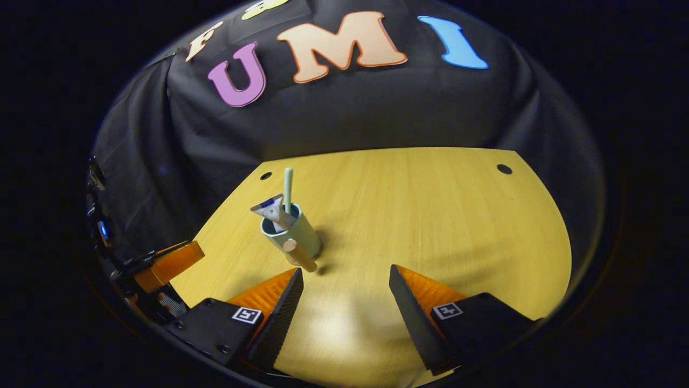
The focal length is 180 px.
Depth estimate for point (416, 244), please.
(a) 35.6 cm
(b) 19.0 cm
(c) 66.5 cm
(d) 10.2 cm
Answer:
a
hey which is further back, point (308, 147) or point (254, 237)
(a) point (308, 147)
(b) point (254, 237)
Answer:
a
depth from camera for point (322, 282)
(a) 33.0 cm
(b) 22.9 cm
(c) 15.9 cm
(d) 47.6 cm
Answer:
a
Identify the one closer to the camera: point (388, 191) or point (376, 233).
(a) point (376, 233)
(b) point (388, 191)
Answer:
a
Need depth of point (389, 201) from the camera.
(a) 29.8 cm
(b) 19.2 cm
(c) 46.2 cm
(d) 12.4 cm
Answer:
c
In three-dimensional space, how far apart are point (308, 147) and point (416, 244)?
(a) 36.9 cm
(b) 58.5 cm
(c) 93.0 cm
(d) 23.2 cm
Answer:
b
